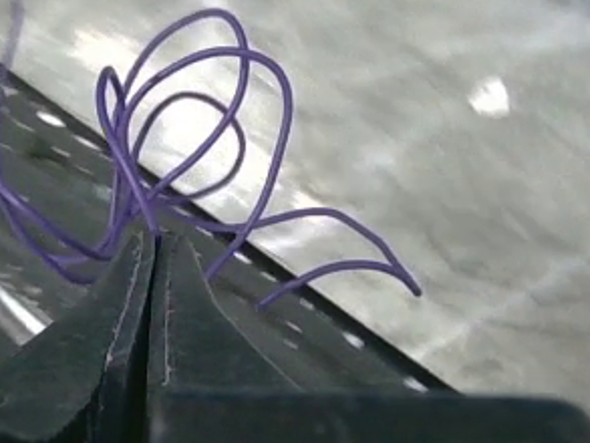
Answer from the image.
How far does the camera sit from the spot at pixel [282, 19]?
The camera is 23.3 centimetres from the spot at pixel [282, 19].
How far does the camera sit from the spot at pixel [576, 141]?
The camera is 21.5 centimetres from the spot at pixel [576, 141].
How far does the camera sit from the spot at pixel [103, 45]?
The camera is 25.0 centimetres from the spot at pixel [103, 45].
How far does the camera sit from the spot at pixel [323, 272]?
The camera is 23.7 centimetres from the spot at pixel [323, 272].
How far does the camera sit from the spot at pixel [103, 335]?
The camera is 9.4 centimetres from the spot at pixel [103, 335].
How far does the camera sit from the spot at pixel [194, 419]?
The camera is 3.3 centimetres from the spot at pixel [194, 419].
